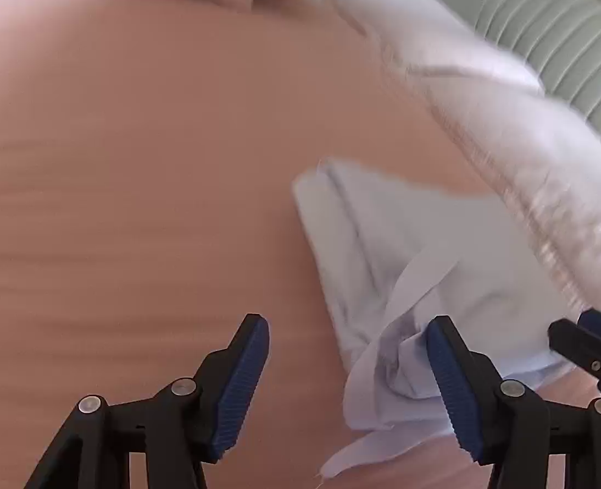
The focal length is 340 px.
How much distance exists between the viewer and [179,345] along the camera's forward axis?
0.132 metres

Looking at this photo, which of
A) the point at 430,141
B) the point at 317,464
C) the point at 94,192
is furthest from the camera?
the point at 430,141

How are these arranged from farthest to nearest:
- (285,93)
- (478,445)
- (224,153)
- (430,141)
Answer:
(430,141)
(285,93)
(224,153)
(478,445)

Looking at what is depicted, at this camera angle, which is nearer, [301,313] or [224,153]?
[301,313]

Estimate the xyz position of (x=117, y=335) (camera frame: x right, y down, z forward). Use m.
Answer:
(-0.078, 0.038, 0.125)

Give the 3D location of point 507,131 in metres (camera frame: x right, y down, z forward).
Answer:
(0.265, -0.147, 0.361)

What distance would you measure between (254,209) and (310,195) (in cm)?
3.2

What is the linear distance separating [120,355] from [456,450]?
162mm

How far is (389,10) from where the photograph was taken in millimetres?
544

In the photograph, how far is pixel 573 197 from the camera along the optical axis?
300 mm

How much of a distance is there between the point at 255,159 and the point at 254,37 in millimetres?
217

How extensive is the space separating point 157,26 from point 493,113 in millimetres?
433

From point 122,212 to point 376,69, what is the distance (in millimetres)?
366

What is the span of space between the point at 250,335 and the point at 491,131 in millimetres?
408

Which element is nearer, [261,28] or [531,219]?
[531,219]

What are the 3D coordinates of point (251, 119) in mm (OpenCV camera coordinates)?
(-38, -91, 236)

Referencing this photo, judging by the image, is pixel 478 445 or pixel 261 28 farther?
pixel 261 28

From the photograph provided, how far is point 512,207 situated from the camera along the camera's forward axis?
0.991ft

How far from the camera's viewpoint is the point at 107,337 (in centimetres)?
12.2

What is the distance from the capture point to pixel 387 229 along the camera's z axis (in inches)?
6.59

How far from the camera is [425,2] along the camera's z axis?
66.6cm

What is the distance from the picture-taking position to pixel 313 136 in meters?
0.248

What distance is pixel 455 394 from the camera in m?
0.078
